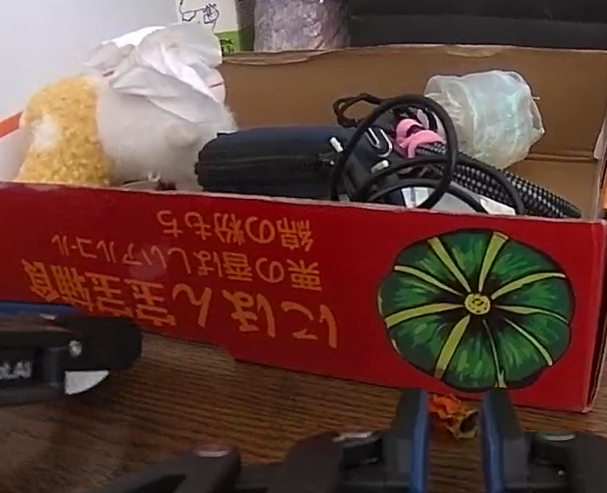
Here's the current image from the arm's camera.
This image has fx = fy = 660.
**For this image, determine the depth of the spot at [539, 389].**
7.7 inches

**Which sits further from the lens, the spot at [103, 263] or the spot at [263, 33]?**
the spot at [263, 33]

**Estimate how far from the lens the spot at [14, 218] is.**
10.3 inches

